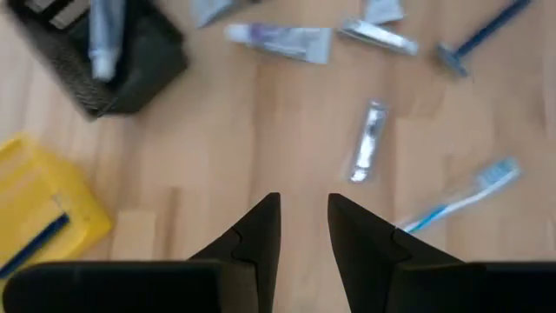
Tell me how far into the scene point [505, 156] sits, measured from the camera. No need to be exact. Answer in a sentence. Point [505, 156] appears at a camera distance of 263 millimeters.
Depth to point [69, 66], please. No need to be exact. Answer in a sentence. Point [69, 66] is at a depth of 273 millimeters.
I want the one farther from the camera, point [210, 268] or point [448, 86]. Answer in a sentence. Depth comparison of point [210, 268] and point [448, 86]: the farther is point [448, 86].
